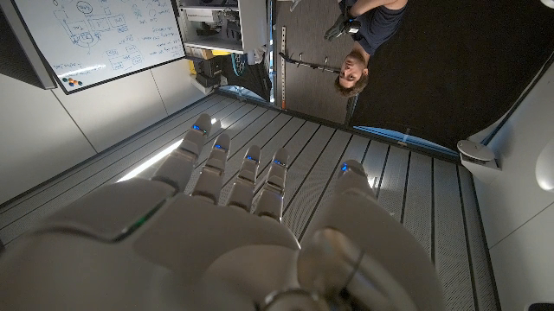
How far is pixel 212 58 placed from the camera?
7.617 ft

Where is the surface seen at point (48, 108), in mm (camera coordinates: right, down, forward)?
(-1922, -411, 1646)

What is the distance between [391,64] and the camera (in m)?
1.772

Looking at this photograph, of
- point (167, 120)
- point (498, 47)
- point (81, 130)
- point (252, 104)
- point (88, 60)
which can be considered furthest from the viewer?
point (252, 104)

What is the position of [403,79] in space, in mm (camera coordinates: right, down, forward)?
(1220, -695, 1794)

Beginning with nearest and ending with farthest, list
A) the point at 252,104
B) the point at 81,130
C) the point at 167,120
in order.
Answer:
the point at 81,130, the point at 167,120, the point at 252,104

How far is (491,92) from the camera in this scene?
153.0cm

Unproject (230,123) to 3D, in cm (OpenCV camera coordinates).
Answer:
(-55.1, -44.5, 248.2)

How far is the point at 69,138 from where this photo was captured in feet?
5.953

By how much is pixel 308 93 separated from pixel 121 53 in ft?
6.259

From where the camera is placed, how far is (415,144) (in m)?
2.045

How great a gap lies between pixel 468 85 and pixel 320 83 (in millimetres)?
1251

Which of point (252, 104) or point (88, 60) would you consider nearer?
point (88, 60)

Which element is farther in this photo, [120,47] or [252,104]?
[252,104]

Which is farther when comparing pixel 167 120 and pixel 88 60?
pixel 167 120

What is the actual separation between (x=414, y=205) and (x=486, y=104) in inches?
38.23

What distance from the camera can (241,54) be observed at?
2.101 m

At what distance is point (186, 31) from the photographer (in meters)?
2.176

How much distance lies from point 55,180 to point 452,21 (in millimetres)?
3563

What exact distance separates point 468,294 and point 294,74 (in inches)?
87.74

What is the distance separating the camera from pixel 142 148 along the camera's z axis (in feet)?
6.911

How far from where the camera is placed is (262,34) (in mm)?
2036

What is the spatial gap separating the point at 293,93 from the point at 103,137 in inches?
85.29
